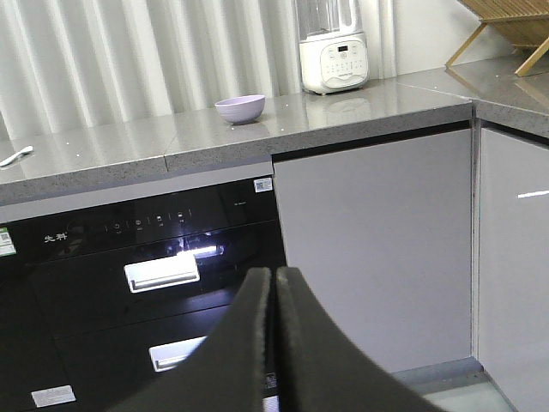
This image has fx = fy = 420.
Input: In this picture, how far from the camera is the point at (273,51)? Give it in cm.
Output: 152.7
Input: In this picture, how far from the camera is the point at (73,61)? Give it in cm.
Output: 145.3
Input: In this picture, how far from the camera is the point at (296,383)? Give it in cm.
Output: 7.1
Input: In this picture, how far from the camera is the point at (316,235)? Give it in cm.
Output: 103.8
